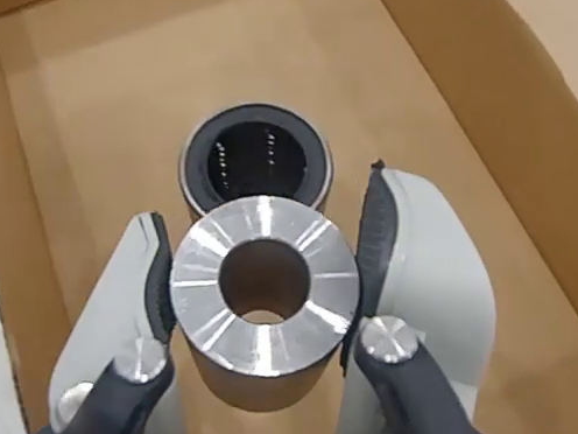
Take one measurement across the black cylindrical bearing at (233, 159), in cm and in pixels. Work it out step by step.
Actual size ≈ 4.9 cm
Edges: (180, 163), (327, 153)
Apparent size = √((327 − 180)² + (163 − 153)²) = 147 px
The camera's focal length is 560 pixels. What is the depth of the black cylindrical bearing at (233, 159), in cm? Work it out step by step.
Depth = focal length × actual size / apparent size = 560 × 4.9 / 147 = 18.7 cm
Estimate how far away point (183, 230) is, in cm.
24.7
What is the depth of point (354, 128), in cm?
26.7
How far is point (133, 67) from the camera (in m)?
0.28
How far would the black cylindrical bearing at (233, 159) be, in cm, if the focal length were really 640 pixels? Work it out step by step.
Depth = focal length × actual size / apparent size = 640 × 4.9 / 147 = 21.3 cm
